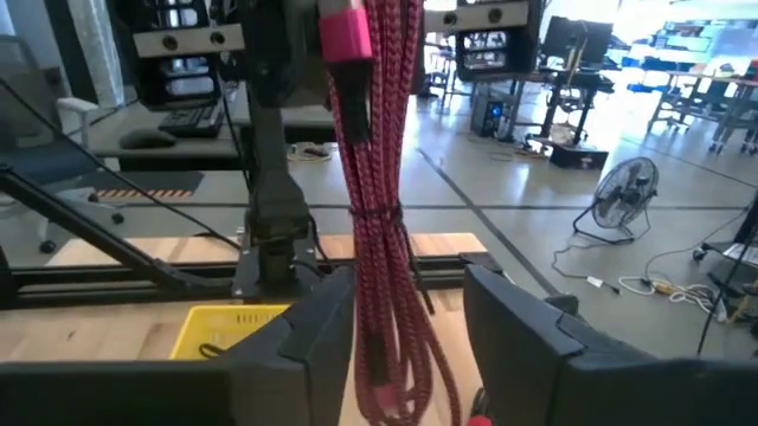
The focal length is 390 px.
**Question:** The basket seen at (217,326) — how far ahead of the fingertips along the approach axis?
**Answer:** Approximately 29.9 cm.

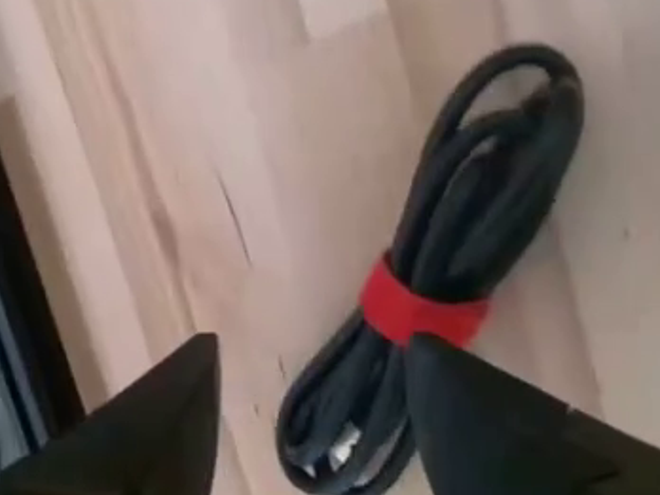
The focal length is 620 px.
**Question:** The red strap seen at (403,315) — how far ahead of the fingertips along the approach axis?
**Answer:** Approximately 3.1 cm.

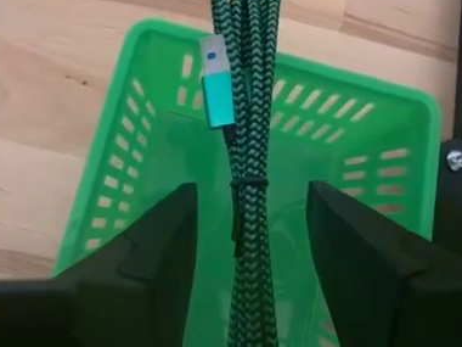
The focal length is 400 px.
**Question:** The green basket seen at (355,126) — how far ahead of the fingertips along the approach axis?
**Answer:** Approximately 5.9 cm.

